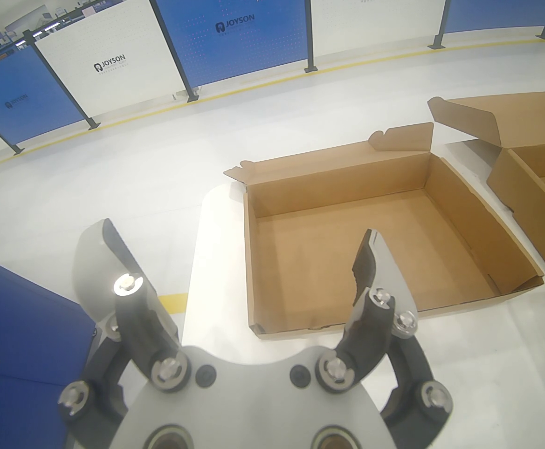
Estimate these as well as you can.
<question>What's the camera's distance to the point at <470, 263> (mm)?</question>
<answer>308mm</answer>
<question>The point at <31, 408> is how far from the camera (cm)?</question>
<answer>67.6cm</answer>
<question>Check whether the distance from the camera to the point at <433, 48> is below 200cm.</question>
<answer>no</answer>
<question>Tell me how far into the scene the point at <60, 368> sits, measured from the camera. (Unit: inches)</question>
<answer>32.1in</answer>
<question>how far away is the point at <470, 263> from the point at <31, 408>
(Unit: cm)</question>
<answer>137.8cm</answer>
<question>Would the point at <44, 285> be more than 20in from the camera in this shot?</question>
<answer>yes</answer>
